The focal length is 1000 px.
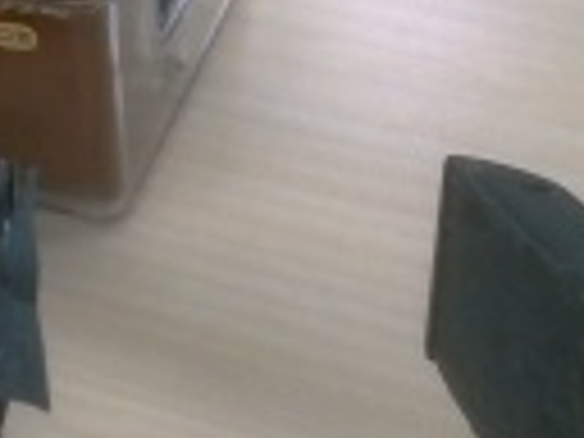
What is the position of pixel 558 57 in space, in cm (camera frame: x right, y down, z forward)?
(8.4, -5.3, 33.5)

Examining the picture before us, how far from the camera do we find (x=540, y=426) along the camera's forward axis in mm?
84

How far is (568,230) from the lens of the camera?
0.09 metres

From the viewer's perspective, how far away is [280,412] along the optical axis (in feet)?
0.79

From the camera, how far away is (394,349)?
25.6 cm

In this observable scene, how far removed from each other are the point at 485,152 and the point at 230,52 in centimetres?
8.7

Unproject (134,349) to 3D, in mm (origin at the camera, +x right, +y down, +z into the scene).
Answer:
(-40, 33, 249)

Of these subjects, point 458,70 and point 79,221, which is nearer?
point 79,221

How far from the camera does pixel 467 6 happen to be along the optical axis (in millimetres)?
350

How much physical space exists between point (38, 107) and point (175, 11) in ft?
0.18

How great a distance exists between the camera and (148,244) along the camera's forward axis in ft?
0.89

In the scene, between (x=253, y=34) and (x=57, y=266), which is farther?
(x=253, y=34)

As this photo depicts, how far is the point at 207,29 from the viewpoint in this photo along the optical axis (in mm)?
319

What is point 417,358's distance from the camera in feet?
0.83

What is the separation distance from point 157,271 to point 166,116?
2.03 inches

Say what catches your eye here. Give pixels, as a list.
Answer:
- clear bin (175, 6)

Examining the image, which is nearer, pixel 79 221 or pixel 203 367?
pixel 203 367

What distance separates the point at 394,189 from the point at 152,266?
7.4 centimetres
